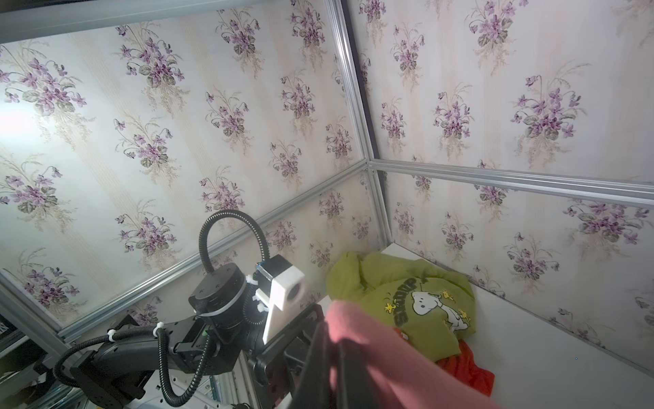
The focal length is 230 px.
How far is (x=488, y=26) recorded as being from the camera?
0.515 m

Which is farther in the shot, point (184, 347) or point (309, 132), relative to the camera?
point (309, 132)

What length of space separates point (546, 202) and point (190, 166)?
3.061 feet

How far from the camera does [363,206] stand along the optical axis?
3.365 feet

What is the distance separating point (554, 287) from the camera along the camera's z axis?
60.2 cm

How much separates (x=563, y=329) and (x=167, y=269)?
109.6 cm

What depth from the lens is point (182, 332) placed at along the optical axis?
34.4 centimetres

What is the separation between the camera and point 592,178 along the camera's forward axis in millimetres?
469

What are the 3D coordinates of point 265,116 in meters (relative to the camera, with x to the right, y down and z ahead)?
(-0.207, -0.257, 0.734)

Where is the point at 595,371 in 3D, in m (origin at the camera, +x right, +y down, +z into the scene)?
(0.583, 0.349, 0.504)

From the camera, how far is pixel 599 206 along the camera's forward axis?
0.480 metres

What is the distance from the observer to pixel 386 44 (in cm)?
73.7

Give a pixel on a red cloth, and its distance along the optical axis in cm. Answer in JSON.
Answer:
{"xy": [467, 368], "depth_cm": 54.2}

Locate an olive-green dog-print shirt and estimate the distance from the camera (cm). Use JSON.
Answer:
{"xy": [407, 294], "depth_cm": 68.1}

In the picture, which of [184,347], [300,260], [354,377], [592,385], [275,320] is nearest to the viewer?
[354,377]

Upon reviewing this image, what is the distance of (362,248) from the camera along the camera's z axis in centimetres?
107.0

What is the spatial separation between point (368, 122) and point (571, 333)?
842 mm

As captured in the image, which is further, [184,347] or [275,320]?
[184,347]

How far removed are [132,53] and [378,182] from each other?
85.2 centimetres
